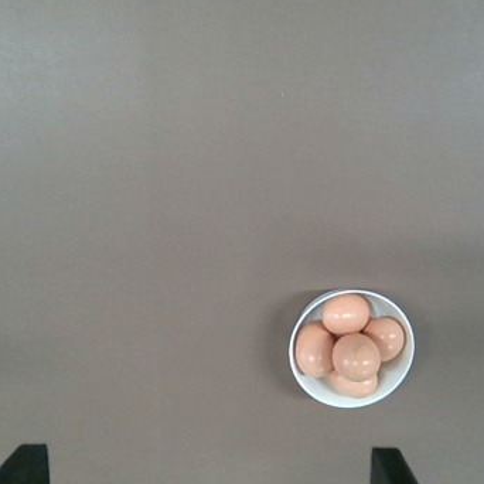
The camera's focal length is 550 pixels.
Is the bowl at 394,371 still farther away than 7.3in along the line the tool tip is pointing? yes
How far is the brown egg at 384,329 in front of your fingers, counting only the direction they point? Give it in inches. 13.7in
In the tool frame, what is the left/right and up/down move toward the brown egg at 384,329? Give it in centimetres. right 13.9cm, down 4.6cm
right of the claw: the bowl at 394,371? yes
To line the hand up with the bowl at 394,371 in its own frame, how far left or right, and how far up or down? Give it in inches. right 6.0in, down 3.5in
